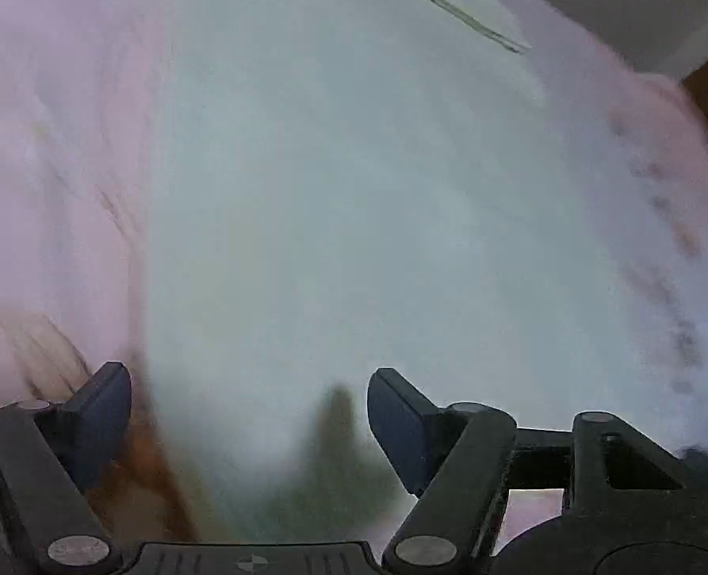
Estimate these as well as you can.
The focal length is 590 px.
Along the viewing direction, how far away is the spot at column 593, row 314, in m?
0.373 m, roughly.

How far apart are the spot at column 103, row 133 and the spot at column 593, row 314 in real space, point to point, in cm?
About 32.1 cm.

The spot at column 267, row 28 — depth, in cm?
The depth is 26.0 cm.

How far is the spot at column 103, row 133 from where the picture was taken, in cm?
17.0 cm.

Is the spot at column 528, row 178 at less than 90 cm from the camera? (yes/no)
Yes.

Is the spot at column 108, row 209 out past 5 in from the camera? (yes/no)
Yes.

